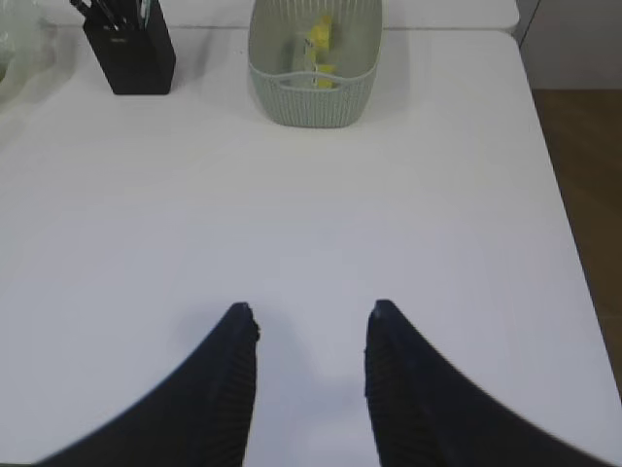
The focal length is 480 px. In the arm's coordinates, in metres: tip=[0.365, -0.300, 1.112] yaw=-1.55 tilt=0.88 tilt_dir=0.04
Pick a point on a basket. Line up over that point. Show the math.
Basket: at (313, 91)
Where the gripper would land: (310, 410)
Error right in the image ≈ 0.008 m
Error up in the image ≈ 0.325 m
Image right, in the arm's axes = (cos(yaw), sin(yaw)) = (cos(-1.55), sin(-1.55)) = (0.021, -1.000)
Image up, in the arm's axes = (-sin(yaw), cos(yaw)) = (1.000, 0.021)
Move = error right · image right + error up · image up = 0.008 · (0.021, -1.000) + 0.325 · (1.000, 0.021) = (0.325, -0.001) m
Target = tip + move = (0.365, -0.300) + (0.325, -0.001) = (0.690, -0.301) m
Length of the move = √(0.325² + (-0.001)²) = 0.325 m
Lined up before the move (within 0.02 m)? 0.325 ≥ 0.02, so no
